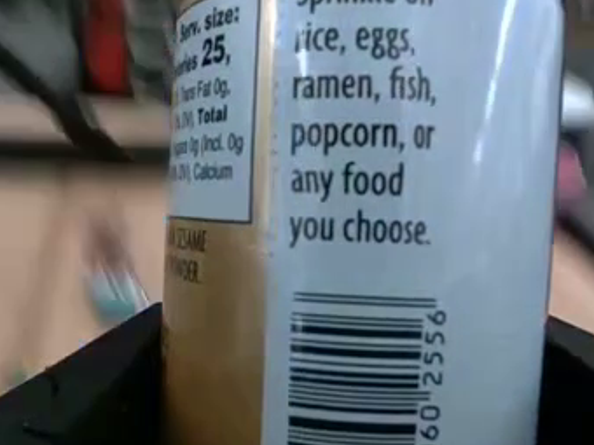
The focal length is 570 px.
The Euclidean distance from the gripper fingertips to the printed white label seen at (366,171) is 48 millimetres.
